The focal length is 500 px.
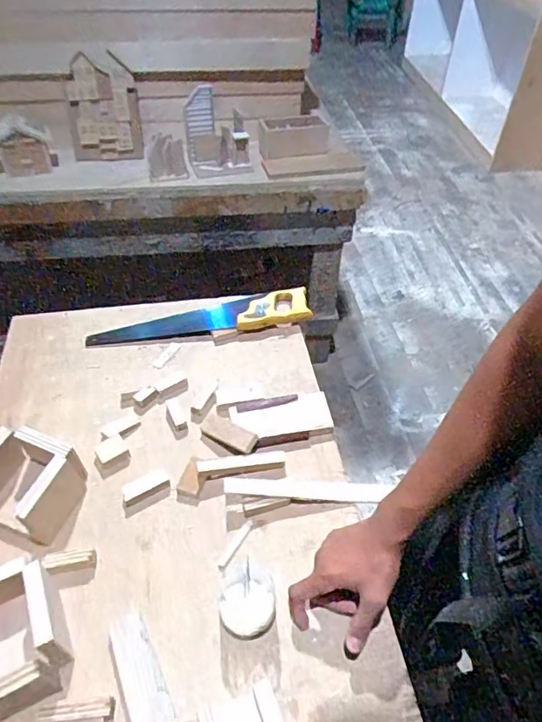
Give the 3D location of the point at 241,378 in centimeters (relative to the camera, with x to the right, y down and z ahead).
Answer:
(-4.8, 2.8, 81.5)

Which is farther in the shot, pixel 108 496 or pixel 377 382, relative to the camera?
pixel 377 382

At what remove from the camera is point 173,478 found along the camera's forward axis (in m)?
0.69

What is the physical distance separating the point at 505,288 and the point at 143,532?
6.390 ft

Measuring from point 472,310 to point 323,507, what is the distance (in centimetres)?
165.9

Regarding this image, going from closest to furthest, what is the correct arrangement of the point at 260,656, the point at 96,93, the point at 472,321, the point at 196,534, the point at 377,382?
the point at 260,656 → the point at 196,534 → the point at 96,93 → the point at 377,382 → the point at 472,321

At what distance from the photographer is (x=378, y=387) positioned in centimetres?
178.2

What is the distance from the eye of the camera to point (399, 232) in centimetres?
247.3

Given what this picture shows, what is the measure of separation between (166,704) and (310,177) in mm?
1218

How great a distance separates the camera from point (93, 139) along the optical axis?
50.93 inches

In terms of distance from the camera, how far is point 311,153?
141.3 cm

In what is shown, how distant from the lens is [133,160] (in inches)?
52.83

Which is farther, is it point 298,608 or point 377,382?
point 377,382

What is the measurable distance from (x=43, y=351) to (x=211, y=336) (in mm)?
281

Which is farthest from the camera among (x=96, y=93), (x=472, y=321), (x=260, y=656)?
(x=472, y=321)

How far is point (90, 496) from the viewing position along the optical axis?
2.188 ft

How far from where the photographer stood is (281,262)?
4.935ft

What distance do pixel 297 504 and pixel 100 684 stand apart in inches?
11.75

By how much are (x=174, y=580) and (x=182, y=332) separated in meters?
0.43

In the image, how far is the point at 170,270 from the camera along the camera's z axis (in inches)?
59.20

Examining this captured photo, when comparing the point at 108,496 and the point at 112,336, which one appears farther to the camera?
the point at 112,336

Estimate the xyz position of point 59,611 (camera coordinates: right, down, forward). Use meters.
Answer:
(-0.243, 0.288, 0.572)

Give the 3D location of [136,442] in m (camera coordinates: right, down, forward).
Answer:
(-0.196, 0.119, 0.726)
